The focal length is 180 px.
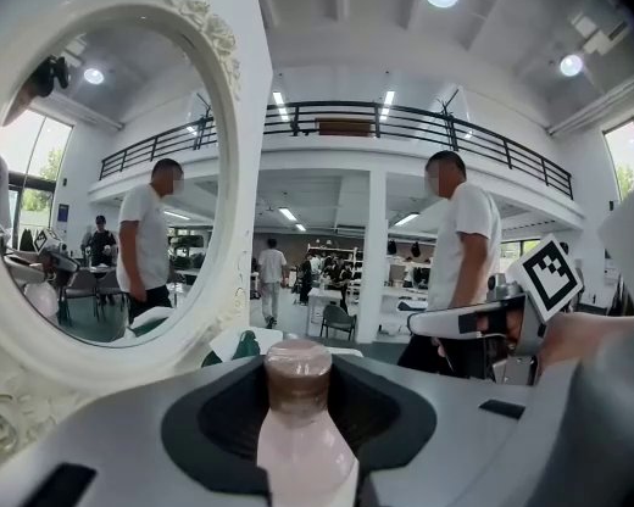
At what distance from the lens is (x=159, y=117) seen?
2432 mm

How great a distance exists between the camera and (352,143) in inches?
89.66

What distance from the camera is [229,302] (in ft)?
1.445

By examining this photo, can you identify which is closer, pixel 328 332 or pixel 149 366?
pixel 149 366

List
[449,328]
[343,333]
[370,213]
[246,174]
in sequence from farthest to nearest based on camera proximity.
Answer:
[343,333] > [370,213] > [246,174] > [449,328]

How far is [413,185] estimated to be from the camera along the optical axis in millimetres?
2742

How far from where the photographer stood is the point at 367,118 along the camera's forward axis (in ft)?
8.333

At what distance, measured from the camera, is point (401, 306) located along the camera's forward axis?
327.3 cm

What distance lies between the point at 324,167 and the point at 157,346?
2.540 m

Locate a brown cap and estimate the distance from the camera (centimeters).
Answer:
[299, 378], 8.0 centimeters

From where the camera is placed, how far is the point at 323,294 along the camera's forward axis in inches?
119.43

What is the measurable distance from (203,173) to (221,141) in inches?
108.19

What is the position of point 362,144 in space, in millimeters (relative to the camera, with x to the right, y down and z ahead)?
(626, -1442, 2270)

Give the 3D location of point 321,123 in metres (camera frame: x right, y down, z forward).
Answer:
(0.108, -1.998, 2.554)

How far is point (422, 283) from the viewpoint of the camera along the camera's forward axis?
2.725 metres

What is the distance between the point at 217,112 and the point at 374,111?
10.093 ft

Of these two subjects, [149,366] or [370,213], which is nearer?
[149,366]

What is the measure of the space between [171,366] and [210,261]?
0.250 m
